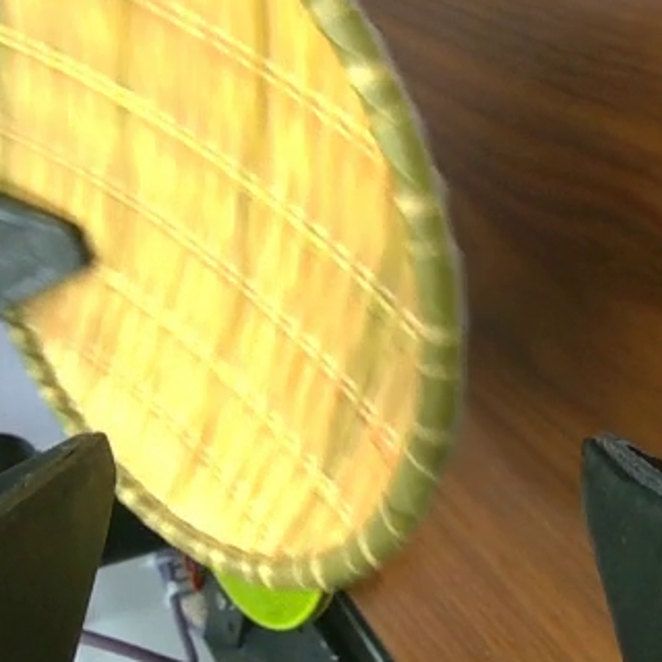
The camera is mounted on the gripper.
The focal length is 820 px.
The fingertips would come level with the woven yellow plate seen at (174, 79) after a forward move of 7.9 cm.
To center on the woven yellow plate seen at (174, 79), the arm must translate left.
